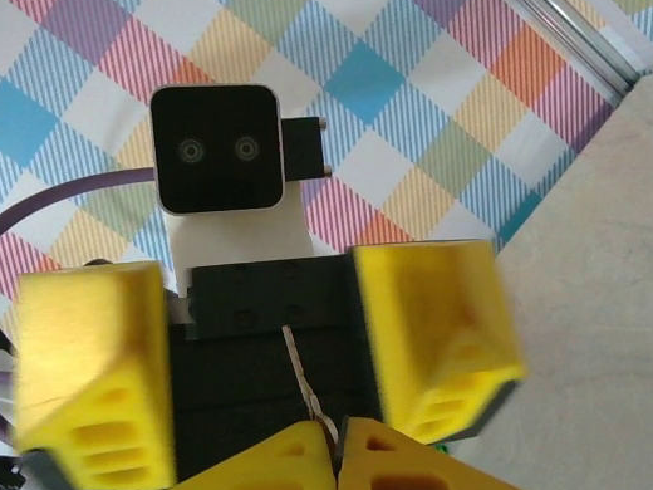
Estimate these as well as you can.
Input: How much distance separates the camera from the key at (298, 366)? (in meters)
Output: 0.150m.
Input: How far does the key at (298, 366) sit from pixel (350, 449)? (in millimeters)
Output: 75mm.
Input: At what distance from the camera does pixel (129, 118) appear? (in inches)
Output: 27.4in.
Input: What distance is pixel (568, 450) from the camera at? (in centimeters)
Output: 38.8cm.
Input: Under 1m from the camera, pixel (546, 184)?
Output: Yes.
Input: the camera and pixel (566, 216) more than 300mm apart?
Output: Yes.
